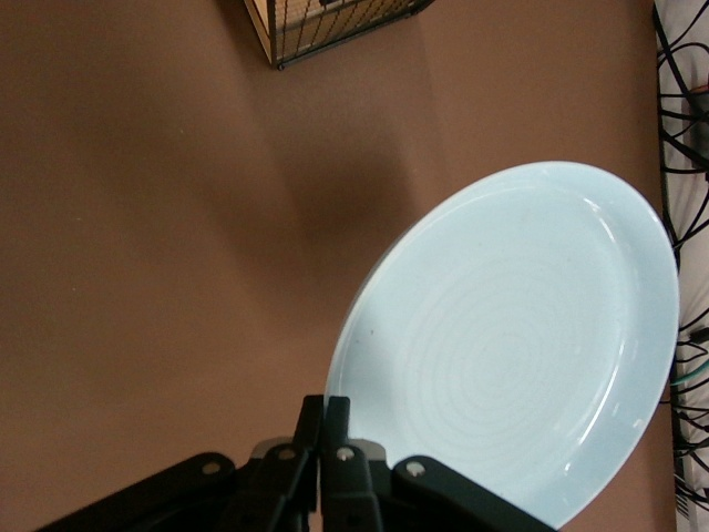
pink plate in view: No
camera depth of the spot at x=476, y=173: 48.7 cm
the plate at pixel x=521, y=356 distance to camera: 19.4 cm
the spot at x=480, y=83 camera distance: 45.7 cm
